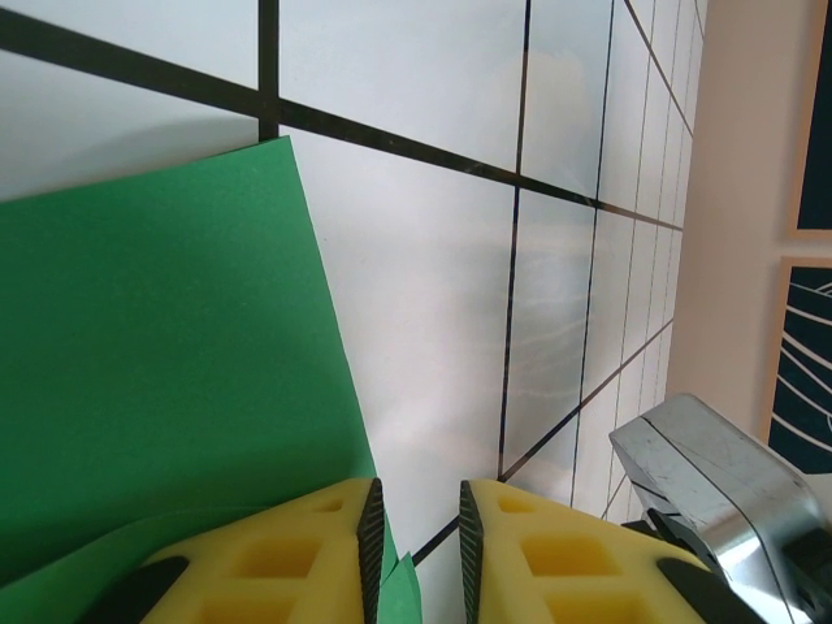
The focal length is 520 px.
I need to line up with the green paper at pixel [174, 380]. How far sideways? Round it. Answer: 3 centimetres to the left, approximately.
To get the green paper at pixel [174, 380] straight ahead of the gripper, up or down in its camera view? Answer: Up.
